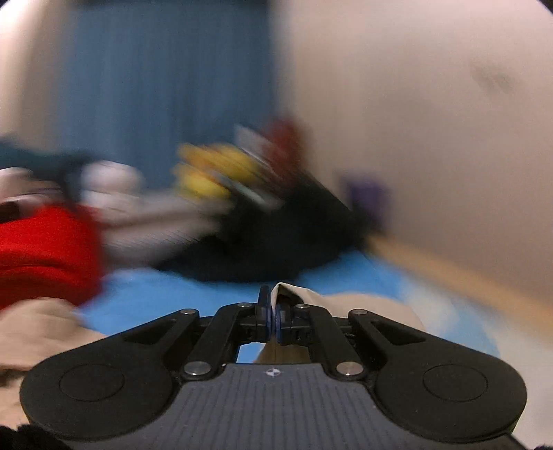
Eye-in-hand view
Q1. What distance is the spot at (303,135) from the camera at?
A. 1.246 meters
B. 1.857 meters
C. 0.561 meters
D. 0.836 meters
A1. A.

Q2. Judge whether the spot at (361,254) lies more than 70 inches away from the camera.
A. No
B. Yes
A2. A.

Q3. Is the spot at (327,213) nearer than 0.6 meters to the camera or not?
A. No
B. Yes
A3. A.

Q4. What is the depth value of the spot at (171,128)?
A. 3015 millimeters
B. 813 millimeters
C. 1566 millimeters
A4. C.

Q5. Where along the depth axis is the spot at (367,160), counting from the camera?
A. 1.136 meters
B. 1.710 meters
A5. A.

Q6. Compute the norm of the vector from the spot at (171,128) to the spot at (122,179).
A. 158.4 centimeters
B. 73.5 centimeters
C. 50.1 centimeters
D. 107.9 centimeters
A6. B.

